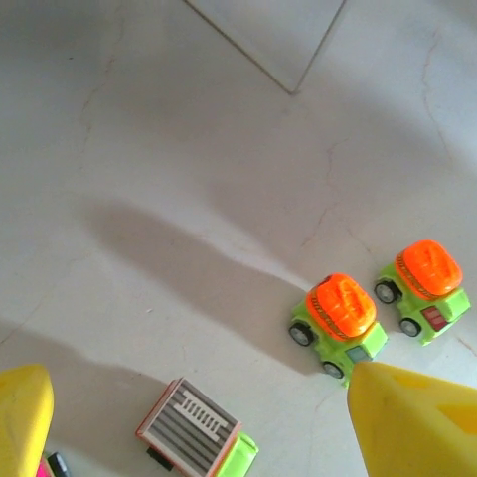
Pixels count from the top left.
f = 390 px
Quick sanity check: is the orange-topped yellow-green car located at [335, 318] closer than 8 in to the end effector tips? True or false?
True
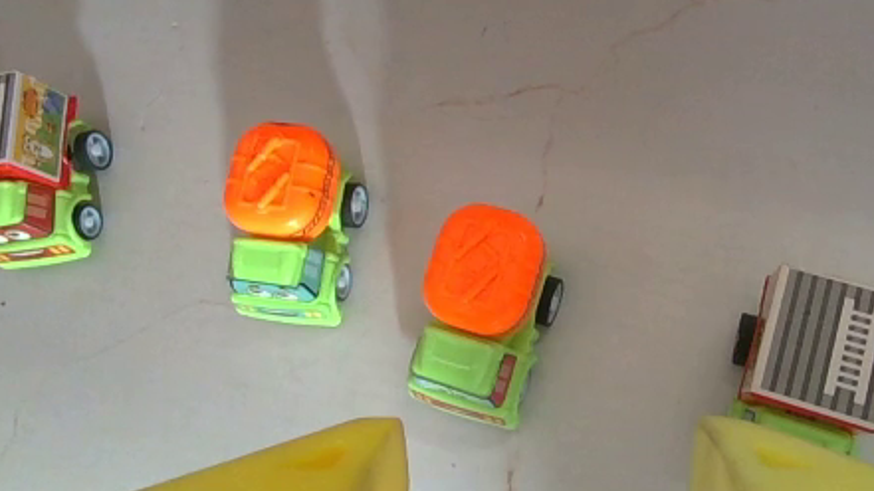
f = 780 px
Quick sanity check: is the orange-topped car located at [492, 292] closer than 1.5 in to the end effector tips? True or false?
False
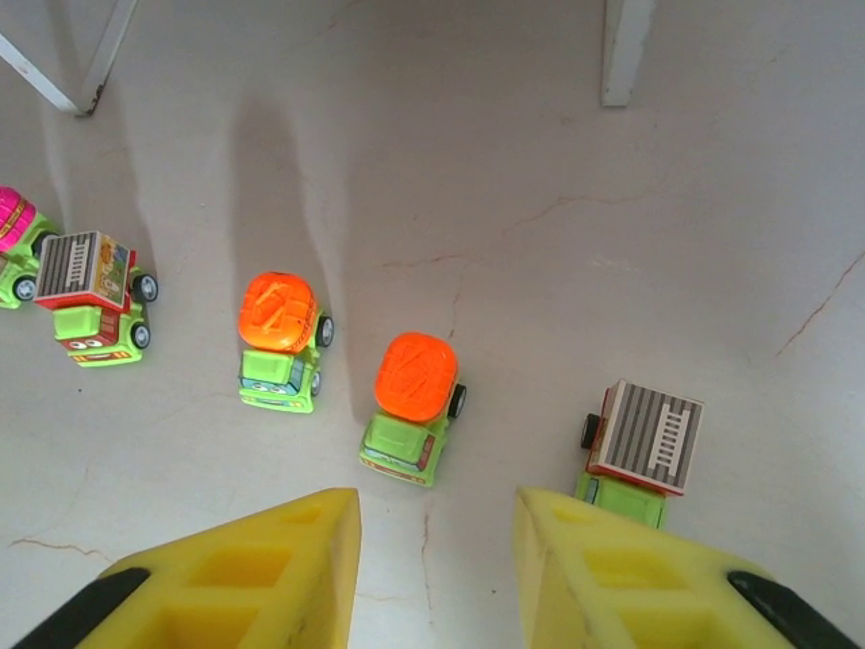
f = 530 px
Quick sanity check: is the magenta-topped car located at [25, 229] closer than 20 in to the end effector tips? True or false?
True
